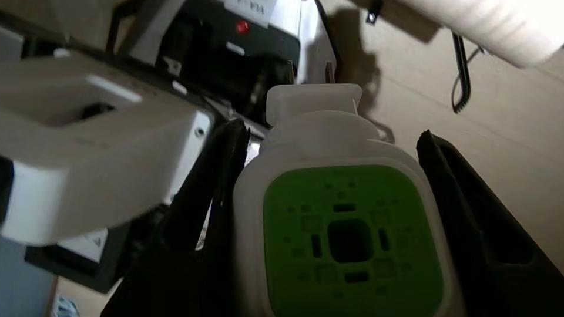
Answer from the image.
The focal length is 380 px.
point column 69, row 47 depth estimate: 17.8 in.
nearer of point column 474, row 155 and point column 115, row 115: Point column 115, row 115.
larger camera distance point column 529, row 1 or point column 470, row 74: Point column 470, row 74.
which nearer point column 426, row 51 vs point column 3, row 23: Point column 3, row 23.
true distance point column 470, row 74 to point column 426, row 51: 5.3 in.
point column 69, row 47 → point column 115, row 115 length: 6.6 in.
